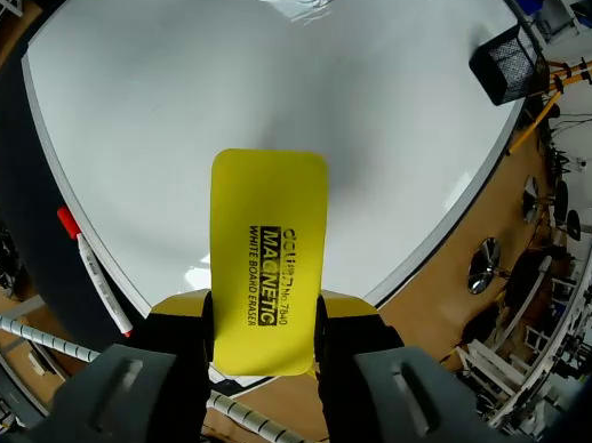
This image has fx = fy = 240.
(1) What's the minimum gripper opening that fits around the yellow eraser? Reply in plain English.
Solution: Around 4.5 cm, I'd say.
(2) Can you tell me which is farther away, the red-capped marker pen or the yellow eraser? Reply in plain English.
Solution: The red-capped marker pen is the farther one.
